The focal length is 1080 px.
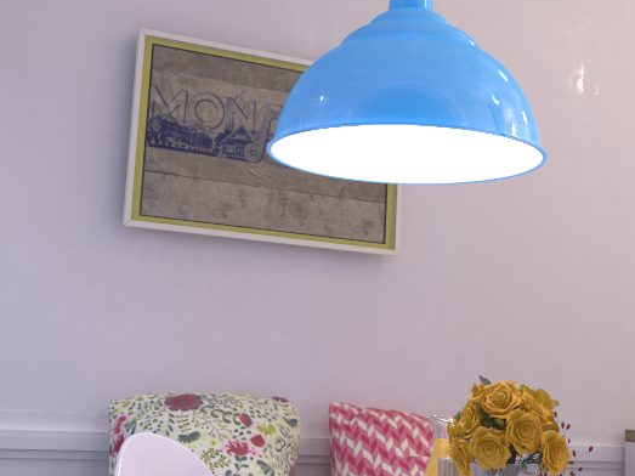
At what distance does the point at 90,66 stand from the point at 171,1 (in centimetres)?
36

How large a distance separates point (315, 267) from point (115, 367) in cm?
75

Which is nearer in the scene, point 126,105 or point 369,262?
point 126,105

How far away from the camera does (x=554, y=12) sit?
420 cm

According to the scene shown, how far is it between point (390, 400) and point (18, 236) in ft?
4.47

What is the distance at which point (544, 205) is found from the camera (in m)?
4.08

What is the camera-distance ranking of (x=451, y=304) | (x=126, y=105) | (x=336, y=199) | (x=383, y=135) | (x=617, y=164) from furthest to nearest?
(x=617, y=164) → (x=451, y=304) → (x=336, y=199) → (x=126, y=105) → (x=383, y=135)

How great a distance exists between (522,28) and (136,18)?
60.5 inches

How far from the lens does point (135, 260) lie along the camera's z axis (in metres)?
3.35

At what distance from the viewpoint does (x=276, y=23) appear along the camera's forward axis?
3.65 meters

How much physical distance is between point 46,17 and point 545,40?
1.93 metres

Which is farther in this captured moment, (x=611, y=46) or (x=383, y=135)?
(x=611, y=46)

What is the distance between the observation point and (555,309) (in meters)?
4.05

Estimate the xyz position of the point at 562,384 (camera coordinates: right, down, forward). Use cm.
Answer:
(91, 54, 403)

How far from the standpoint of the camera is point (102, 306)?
3286 millimetres

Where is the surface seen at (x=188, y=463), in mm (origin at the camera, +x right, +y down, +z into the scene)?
(-248, 433, 2087)

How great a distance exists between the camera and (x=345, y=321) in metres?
3.65

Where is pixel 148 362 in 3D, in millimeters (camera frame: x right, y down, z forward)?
(-521, 384, 3334)

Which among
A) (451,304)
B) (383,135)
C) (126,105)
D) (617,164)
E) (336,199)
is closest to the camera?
(383,135)

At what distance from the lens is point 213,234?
340 cm

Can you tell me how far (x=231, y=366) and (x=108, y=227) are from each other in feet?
1.94

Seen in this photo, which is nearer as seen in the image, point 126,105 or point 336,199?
point 126,105

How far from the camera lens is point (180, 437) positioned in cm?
300
